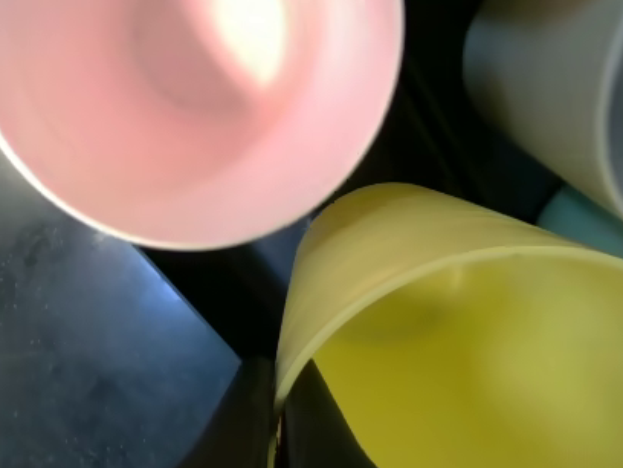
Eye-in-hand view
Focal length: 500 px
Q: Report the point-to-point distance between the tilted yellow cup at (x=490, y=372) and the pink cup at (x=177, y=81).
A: about 12.9 cm
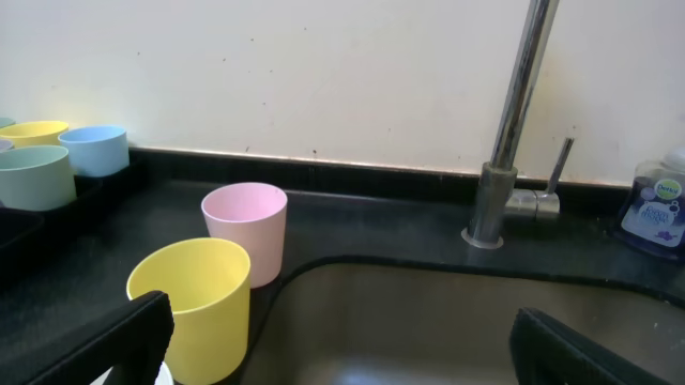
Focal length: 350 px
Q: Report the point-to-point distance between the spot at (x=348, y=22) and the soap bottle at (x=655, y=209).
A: about 42.3 cm
